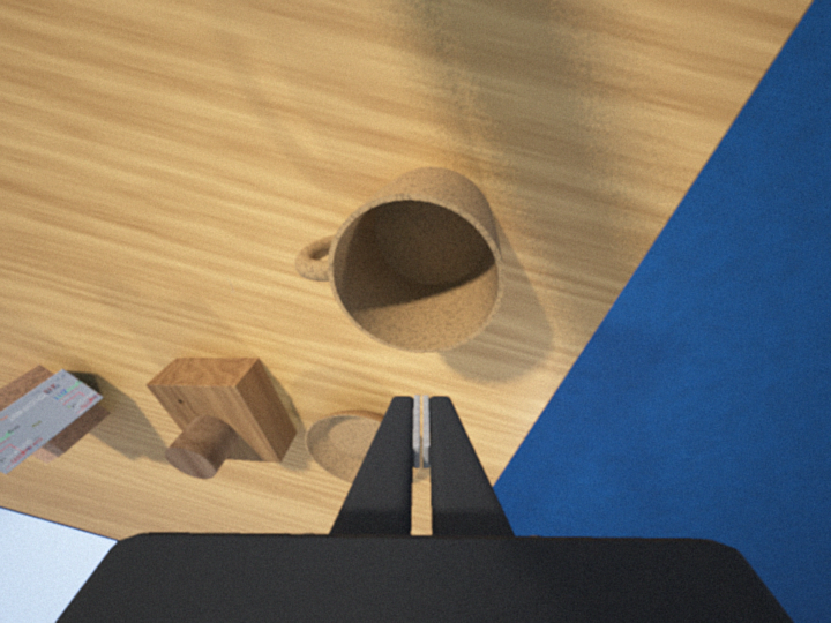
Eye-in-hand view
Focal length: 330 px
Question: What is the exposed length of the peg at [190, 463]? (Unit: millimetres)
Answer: 31 mm

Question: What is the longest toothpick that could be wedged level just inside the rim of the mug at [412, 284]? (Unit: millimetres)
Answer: 71 mm

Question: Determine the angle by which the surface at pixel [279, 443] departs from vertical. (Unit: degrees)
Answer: 0 degrees

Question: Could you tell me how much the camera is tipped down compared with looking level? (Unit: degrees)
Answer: 56 degrees

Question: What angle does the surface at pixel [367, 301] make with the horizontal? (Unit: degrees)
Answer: 89 degrees

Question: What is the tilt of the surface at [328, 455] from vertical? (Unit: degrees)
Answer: 41 degrees

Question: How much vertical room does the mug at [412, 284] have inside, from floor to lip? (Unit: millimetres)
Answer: 62 mm

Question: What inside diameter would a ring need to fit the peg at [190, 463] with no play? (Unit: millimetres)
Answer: 42 mm

